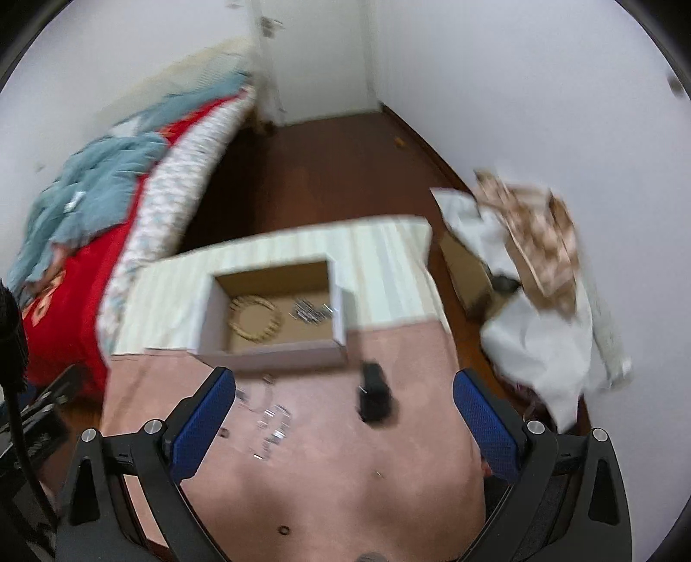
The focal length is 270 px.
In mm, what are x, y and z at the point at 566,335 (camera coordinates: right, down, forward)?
(588, 110, 511)

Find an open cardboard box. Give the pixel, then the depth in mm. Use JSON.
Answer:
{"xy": [267, 357], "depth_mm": 276}

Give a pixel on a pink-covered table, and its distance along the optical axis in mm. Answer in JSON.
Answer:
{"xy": [337, 454], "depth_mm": 258}

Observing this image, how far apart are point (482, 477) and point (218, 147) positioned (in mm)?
1247

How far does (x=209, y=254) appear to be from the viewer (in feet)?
1.478

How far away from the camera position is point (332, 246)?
429 millimetres

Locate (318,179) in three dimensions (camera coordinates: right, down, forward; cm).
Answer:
(-13.2, -61.4, 133.5)

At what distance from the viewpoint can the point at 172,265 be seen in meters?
0.451

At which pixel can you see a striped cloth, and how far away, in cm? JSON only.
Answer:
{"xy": [380, 272], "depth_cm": 39.0}

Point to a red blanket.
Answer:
(64, 311)

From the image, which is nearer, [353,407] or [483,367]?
[353,407]

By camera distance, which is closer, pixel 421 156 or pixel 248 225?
pixel 248 225

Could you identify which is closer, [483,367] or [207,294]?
[207,294]

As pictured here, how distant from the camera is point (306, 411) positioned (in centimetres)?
28.9

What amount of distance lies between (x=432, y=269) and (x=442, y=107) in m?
0.859

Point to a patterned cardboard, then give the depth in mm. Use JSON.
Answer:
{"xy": [535, 242], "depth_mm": 577}

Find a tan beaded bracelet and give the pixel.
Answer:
(256, 320)

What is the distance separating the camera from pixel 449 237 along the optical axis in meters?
0.806

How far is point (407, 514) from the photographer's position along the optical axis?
8.21 inches

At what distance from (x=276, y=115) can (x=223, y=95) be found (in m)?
0.706

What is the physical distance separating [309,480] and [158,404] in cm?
24.5

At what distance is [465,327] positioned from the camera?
778mm

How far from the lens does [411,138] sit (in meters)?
1.539
